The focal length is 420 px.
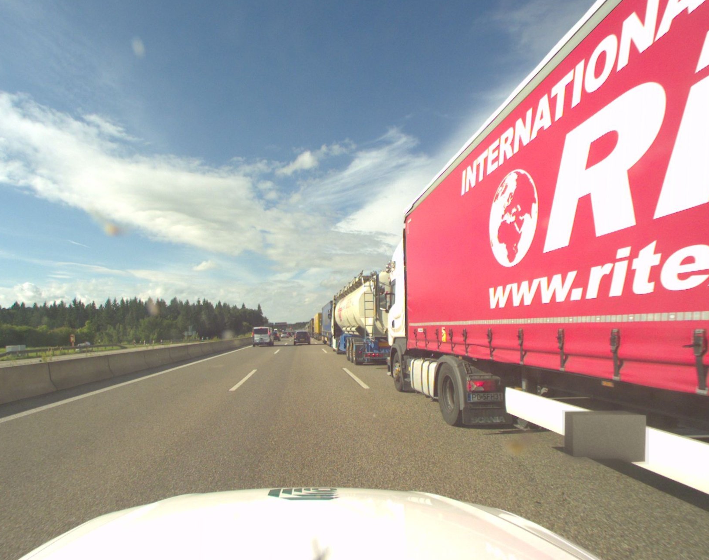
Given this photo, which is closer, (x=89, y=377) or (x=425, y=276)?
(x=425, y=276)

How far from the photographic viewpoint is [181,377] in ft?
44.3

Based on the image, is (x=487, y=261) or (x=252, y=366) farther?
(x=252, y=366)

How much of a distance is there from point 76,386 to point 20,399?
2.52m

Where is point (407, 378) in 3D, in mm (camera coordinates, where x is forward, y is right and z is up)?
(9397, 1146, -2175)

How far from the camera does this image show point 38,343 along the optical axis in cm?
6040

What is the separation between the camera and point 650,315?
3.14 metres

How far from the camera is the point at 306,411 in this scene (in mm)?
7638

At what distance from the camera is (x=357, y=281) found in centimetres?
1828

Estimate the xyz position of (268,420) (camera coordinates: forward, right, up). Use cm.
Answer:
(692, -147, -238)

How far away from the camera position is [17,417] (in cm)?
676

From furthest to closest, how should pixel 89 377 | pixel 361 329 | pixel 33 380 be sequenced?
pixel 361 329 → pixel 89 377 → pixel 33 380

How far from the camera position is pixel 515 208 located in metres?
4.80

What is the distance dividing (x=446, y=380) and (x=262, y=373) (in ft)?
29.9

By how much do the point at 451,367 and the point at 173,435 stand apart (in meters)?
4.35

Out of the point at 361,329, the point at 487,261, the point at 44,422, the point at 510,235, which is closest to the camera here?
the point at 510,235

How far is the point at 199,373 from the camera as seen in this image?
1458cm

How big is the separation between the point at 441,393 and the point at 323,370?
928cm

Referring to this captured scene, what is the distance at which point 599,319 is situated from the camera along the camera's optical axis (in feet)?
11.9

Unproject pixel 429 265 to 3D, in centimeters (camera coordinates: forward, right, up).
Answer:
(771, 127, 21)

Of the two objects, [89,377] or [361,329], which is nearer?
[89,377]

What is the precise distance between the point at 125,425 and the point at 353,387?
5.88 metres

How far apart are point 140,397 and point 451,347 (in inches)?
287
